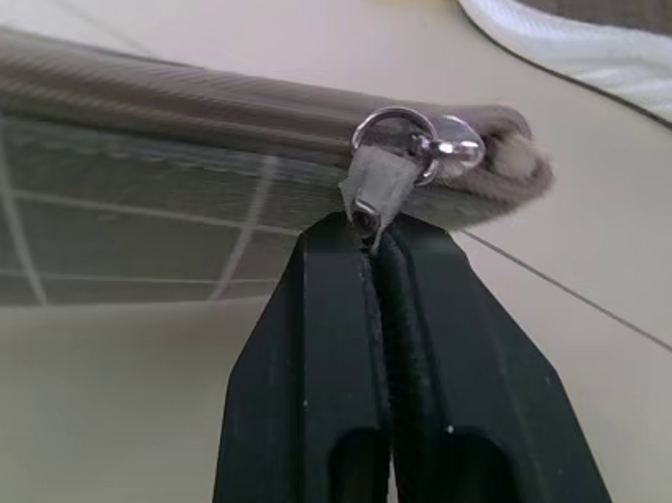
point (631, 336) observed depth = 21.0 centimetres
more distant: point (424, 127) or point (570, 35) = point (570, 35)
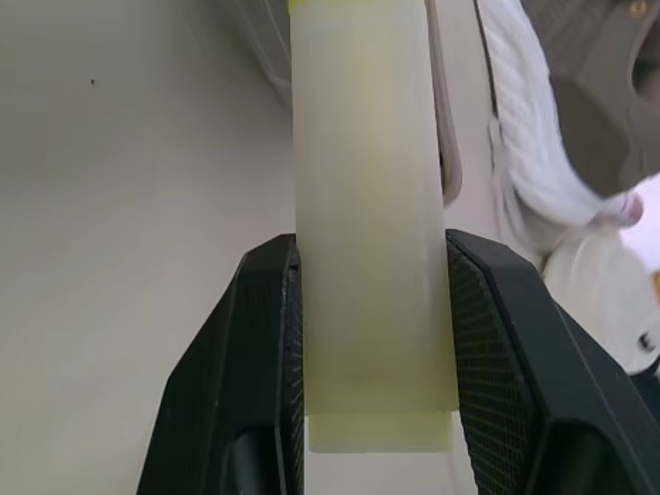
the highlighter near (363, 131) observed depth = 9.1 centimetres
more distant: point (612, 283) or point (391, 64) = point (612, 283)
